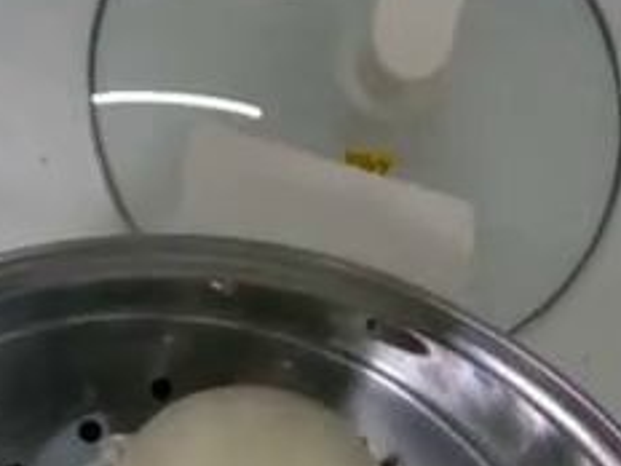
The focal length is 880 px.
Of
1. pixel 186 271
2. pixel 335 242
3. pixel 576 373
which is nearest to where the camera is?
pixel 186 271

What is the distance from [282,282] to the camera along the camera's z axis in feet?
0.671

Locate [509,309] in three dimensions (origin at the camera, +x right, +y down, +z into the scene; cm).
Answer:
(9.9, 4.0, 45.8)

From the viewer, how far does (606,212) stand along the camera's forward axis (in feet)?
1.594

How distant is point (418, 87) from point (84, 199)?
0.548 feet

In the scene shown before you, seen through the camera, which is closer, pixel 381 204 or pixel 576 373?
pixel 381 204

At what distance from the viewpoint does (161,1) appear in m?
0.462

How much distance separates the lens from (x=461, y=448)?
259 millimetres

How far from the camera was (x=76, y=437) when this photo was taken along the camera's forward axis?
0.805 ft

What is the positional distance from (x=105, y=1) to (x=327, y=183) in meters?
0.268

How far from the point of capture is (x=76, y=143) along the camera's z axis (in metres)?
0.430

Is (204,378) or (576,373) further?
(576,373)

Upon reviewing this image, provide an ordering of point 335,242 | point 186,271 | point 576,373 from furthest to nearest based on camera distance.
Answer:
point 576,373 > point 335,242 > point 186,271

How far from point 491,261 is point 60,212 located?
219mm

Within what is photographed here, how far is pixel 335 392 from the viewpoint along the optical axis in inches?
10.31

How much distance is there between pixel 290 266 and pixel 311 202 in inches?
1.17

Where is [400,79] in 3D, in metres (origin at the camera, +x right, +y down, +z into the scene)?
(0.039, -0.069, 0.416)

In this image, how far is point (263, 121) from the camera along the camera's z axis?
456mm

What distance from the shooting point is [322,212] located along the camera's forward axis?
230mm

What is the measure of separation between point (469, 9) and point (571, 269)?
0.497 feet

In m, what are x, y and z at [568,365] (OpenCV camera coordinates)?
(0.130, 0.068, 0.461)

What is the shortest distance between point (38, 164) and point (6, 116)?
0.029 m

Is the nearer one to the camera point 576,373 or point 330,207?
point 330,207
